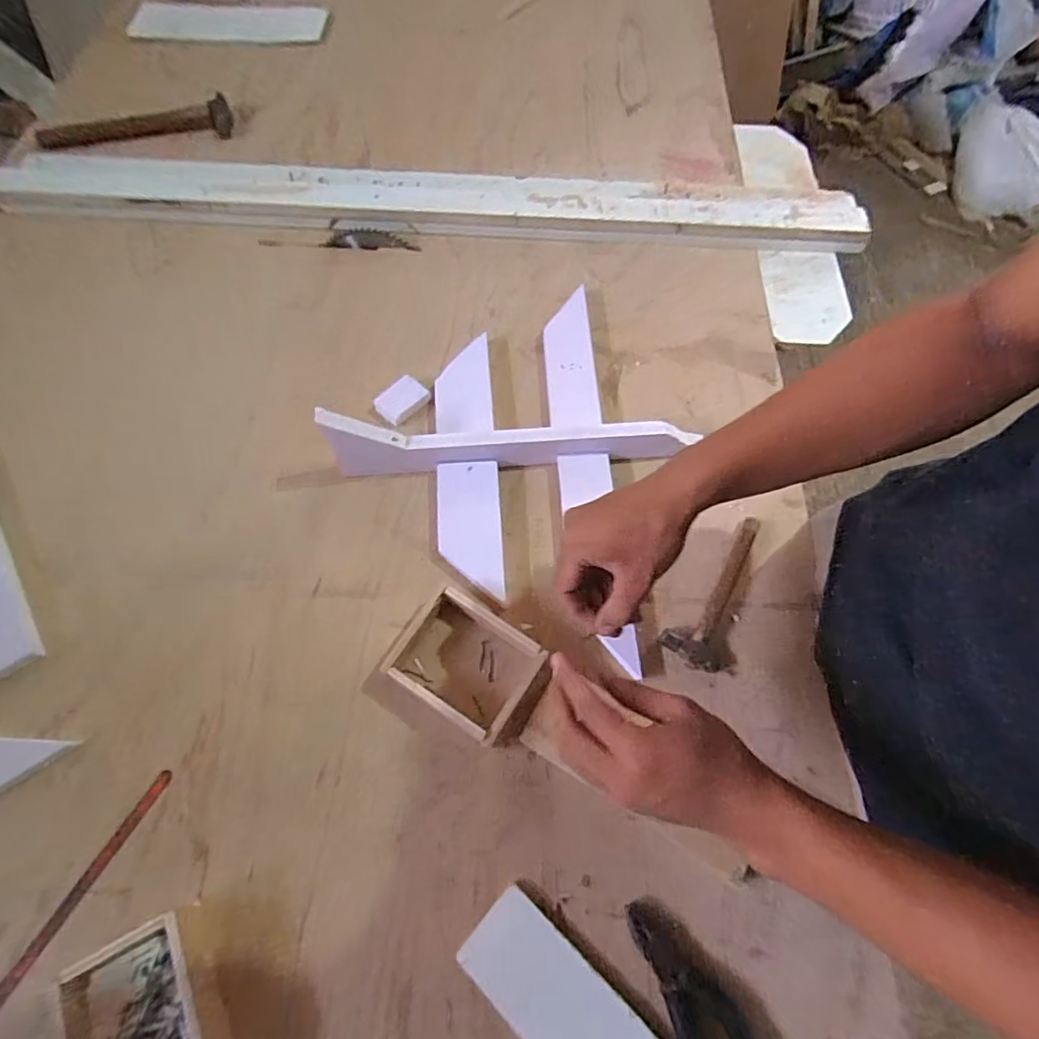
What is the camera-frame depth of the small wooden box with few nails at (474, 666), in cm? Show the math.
Edge pixels: (406, 626), (532, 714)
Real size across the line of sight ≈ 15.3 cm
Size in the image = √((532 - 406)² + (714 - 626)²) = 154 px
Focal length ≈ 540 px
Depth = focal length · real size / size in the image = 540 · 15.3 / 154 = 53.6 cm
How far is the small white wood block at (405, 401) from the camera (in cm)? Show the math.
Edge pixels: (380, 417), (422, 383)
Real size across the line of sight ≈ 6.9 cm
Size in the image = √((422 - 380)² + (417 - 383)²) = 54 px
Depth = focal length · real size / size in the image = 540 · 6.9 / 54 = 69.0 cm
